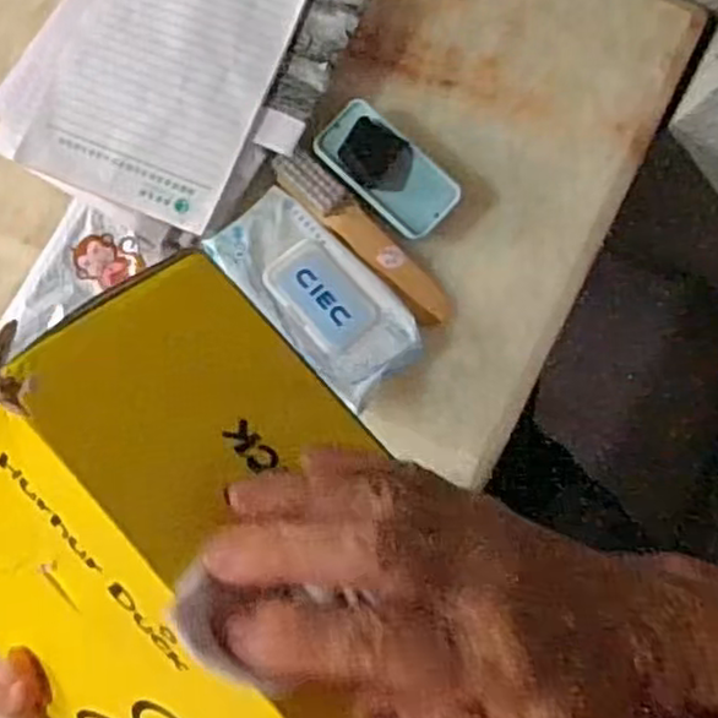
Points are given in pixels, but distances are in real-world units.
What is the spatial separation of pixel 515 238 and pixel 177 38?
0.35 metres

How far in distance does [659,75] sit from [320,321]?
1.244 ft

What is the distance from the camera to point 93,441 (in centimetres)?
25.5

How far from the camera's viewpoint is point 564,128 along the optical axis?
29.27 inches

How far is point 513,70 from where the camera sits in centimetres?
75.0

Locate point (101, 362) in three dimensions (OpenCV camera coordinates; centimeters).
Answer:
(-8.2, 0.0, 26.0)

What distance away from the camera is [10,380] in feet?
0.81

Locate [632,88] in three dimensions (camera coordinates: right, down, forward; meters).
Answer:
(0.243, -0.246, 0.743)

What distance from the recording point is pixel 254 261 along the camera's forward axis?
2.298ft

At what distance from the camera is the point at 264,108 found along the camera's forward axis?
71.1 centimetres

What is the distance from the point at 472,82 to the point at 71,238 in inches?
15.42

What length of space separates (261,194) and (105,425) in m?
0.50

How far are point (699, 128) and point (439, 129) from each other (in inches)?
8.91

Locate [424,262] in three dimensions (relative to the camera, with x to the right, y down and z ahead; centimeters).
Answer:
(5.7, -9.2, 75.6)

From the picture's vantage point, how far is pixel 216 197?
2.308 feet

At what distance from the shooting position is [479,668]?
25.3 centimetres

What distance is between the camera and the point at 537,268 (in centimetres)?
74.5
